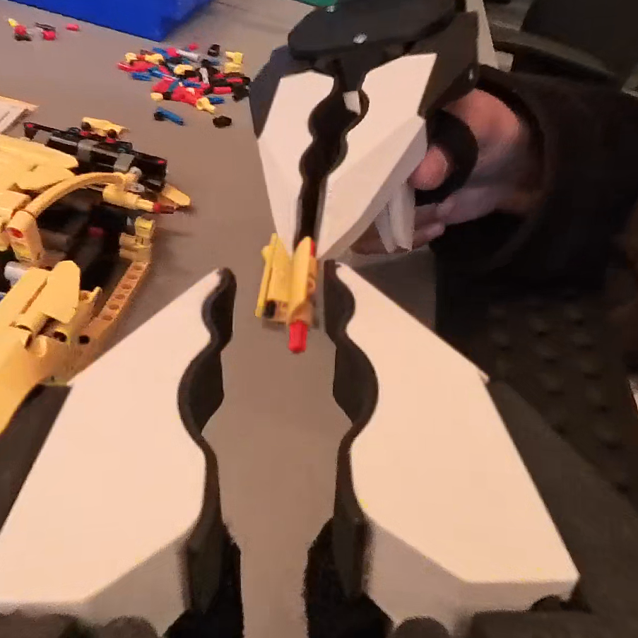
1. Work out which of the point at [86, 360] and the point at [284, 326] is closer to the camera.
The point at [86, 360].
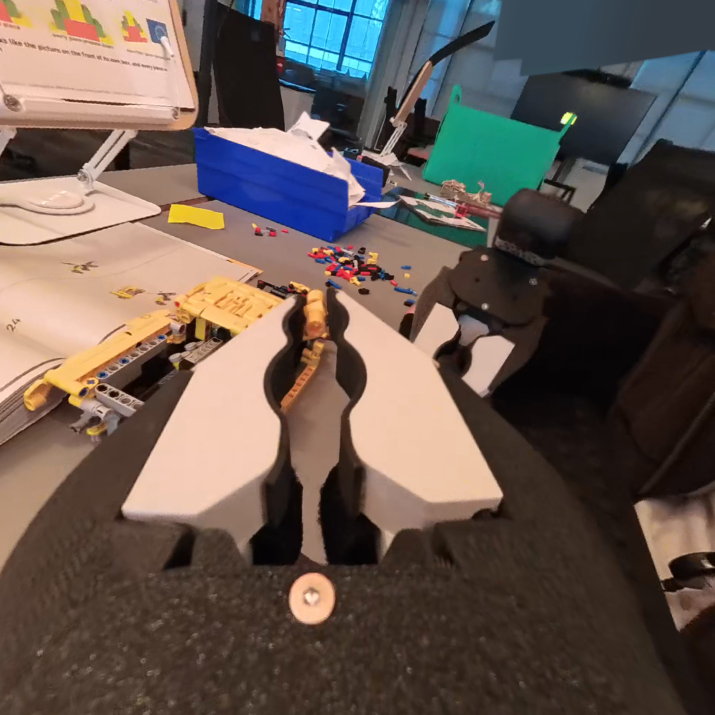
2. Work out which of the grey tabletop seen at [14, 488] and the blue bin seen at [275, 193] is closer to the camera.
The grey tabletop.
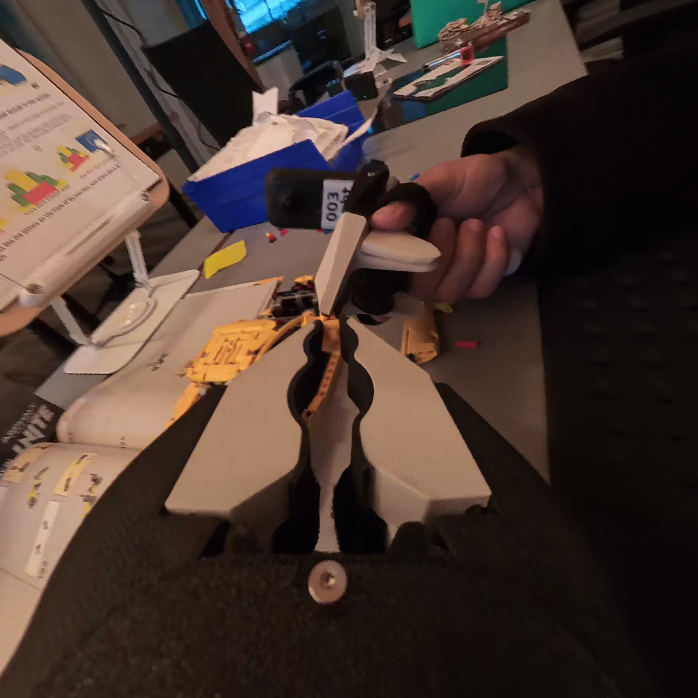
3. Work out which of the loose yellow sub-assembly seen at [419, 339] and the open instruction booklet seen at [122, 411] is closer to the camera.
The loose yellow sub-assembly.
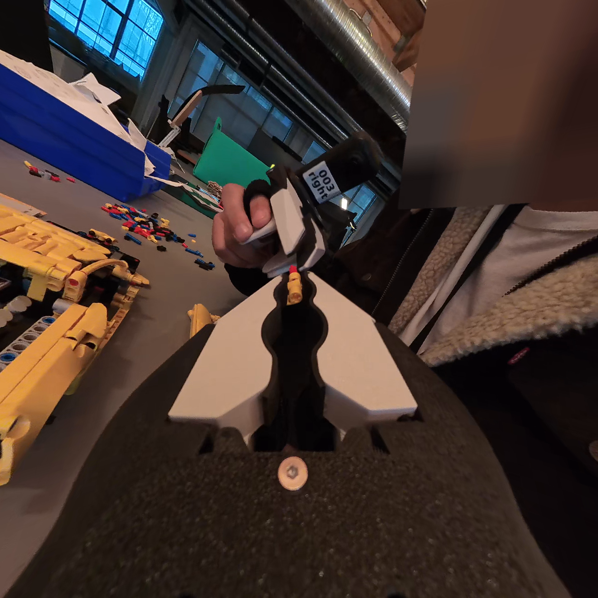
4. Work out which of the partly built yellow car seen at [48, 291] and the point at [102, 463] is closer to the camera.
The point at [102, 463].
